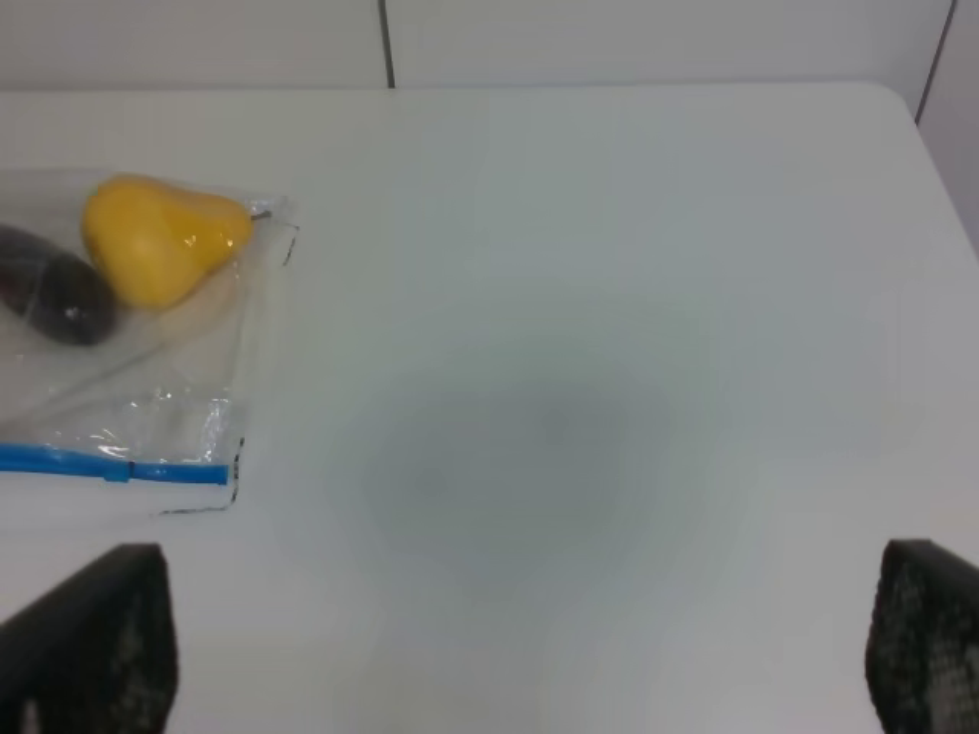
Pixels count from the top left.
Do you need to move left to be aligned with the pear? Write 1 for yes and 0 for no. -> 1
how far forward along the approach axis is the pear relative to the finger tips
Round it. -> around 36 cm
